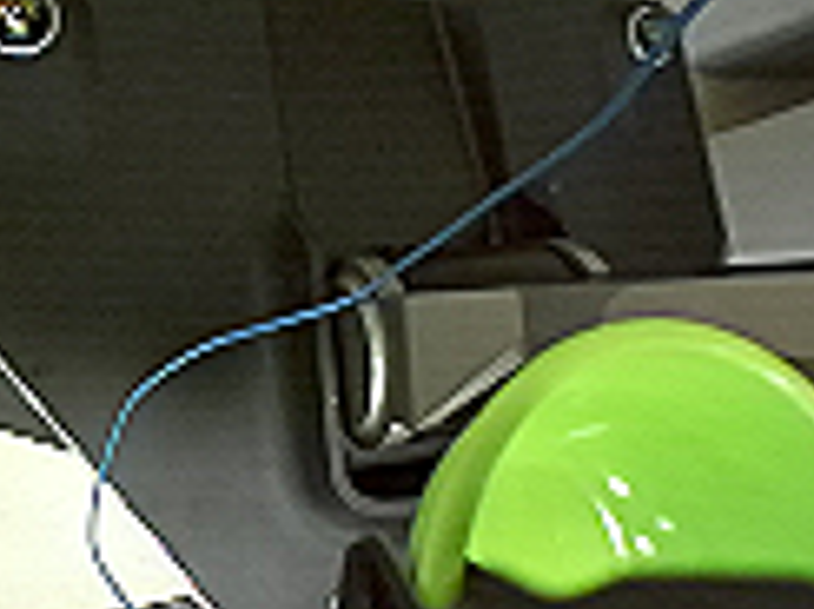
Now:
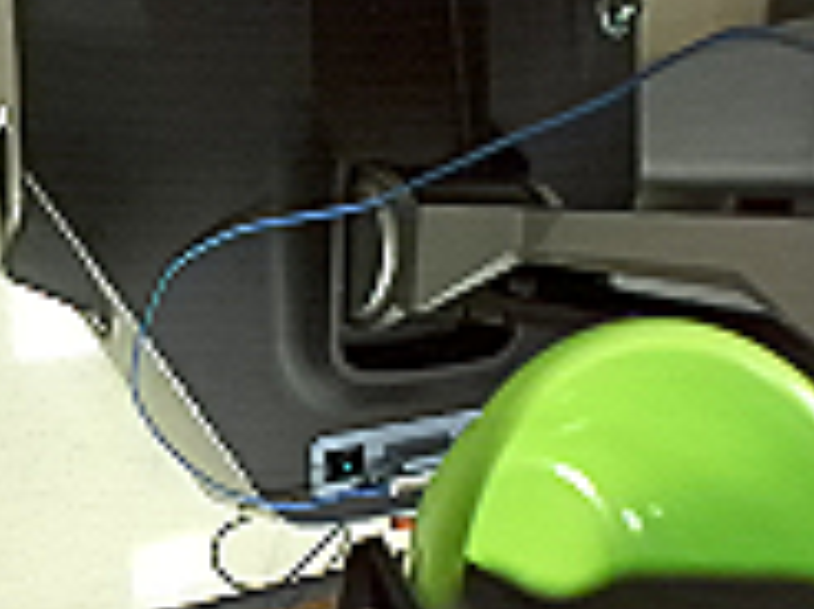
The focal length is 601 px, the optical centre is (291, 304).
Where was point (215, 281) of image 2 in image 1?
[187, 404]
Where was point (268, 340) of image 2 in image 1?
[256, 472]
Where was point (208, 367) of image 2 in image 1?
[187, 515]
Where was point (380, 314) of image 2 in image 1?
[381, 432]
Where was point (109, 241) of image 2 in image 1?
[59, 374]
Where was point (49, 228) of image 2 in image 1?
out of view
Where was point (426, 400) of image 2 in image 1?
hidden
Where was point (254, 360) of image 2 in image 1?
[242, 498]
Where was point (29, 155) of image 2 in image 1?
out of view
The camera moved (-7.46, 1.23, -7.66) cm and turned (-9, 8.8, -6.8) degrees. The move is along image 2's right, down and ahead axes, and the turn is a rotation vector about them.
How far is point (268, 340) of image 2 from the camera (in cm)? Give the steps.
Match in image 1: (256, 472)
Lens distortion: small
With the camera's turn undone = (256, 472) rotated by (9, -8.8, 6.8) degrees = (150, 366)
Shift in x = 150 − 268 = -118 px
Pixels from centre = 150 − 291 = -141 px
Depth = (focal length × move right − pixels from centre × move ahead) ÷ shift = (601 × (-7.46) − (-141) × (-7.66)) ÷ (-118) = (-4483.46 − 1080.06) ÷ (-118) = -5563.52 ÷ (-118) = 47.1 cm
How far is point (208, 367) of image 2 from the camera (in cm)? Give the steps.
Match in image 1: (187, 515)
Lens distortion: small
With the camera's turn undone = (187, 515) rotated by (9, -8.8, 6.8) degrees = (76, 401)
Shift in x = 76 − 208 = -132 px
Pixels from centre = 76 − 291 = -215 px
Depth = (focal length × move right − pixels from centre × move ahead) ÷ shift = (601 × (-7.46) − (-215) × (-7.66)) ÷ (-132) = (-4483.46 − 1646.9) ÷ (-132) = -6130.36 ÷ (-132) = 46.4 cm
